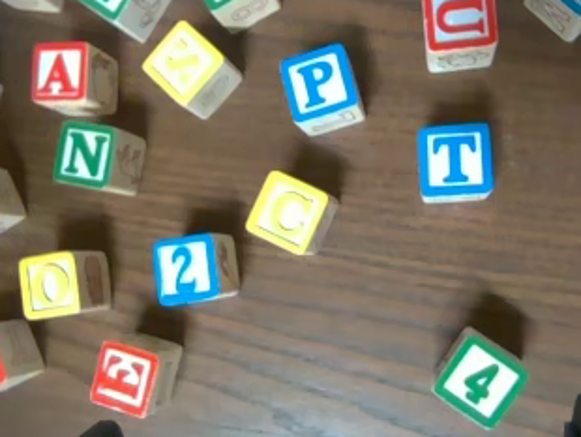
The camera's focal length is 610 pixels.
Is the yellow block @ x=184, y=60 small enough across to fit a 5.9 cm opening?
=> Yes.
